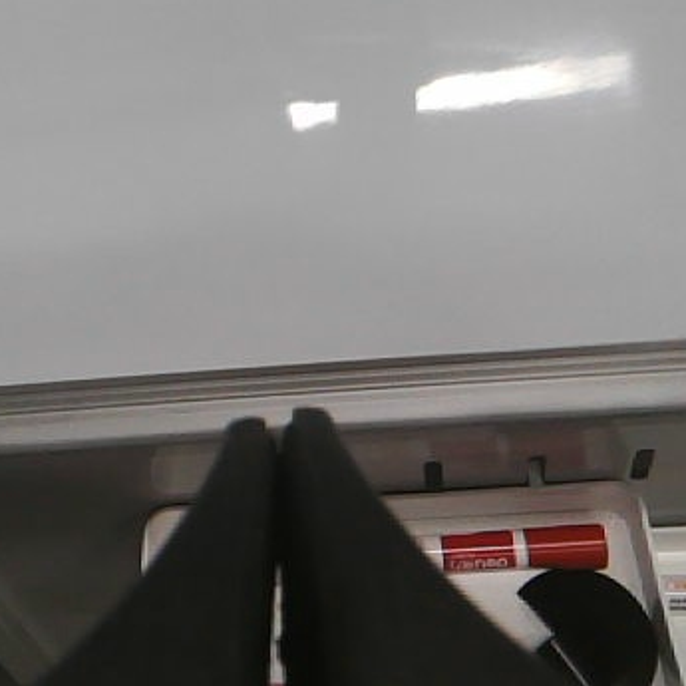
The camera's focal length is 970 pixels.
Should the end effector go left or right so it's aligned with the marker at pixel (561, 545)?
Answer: Pretty sure it's right.
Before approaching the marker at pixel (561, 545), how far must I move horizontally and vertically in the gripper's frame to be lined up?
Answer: Move the gripper 4.5 inches right and 7.5 inches down.
